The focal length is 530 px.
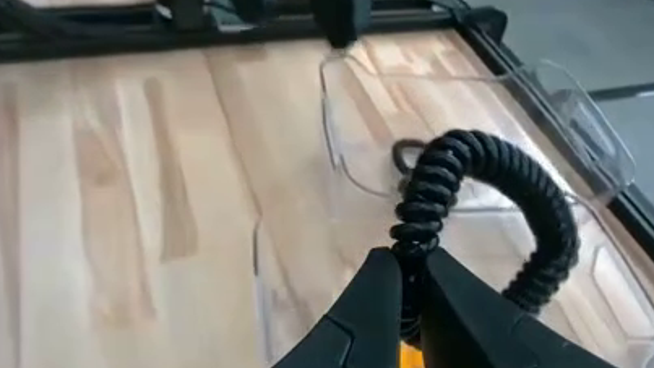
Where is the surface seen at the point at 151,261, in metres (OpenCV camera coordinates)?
(-0.138, 0.062, 0.431)

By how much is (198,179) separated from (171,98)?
0.387ft

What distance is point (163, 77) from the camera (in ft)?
1.92

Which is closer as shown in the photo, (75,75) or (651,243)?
(651,243)

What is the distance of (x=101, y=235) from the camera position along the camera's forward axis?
17.38 inches

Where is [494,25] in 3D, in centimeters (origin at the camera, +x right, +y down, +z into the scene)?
(23.6, -22.4, 72.6)

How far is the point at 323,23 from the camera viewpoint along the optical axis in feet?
0.48

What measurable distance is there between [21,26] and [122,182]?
20.4cm

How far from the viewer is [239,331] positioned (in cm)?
40.0

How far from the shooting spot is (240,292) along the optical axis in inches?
16.61

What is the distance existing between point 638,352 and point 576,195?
0.575 ft

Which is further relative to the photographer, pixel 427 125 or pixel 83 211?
pixel 427 125

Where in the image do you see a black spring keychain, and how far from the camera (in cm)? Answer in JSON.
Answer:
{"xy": [549, 218], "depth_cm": 11.7}

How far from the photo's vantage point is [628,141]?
2.04m

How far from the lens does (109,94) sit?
1.819ft

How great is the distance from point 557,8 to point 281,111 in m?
2.63

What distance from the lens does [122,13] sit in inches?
24.47

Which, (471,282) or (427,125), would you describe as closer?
(471,282)
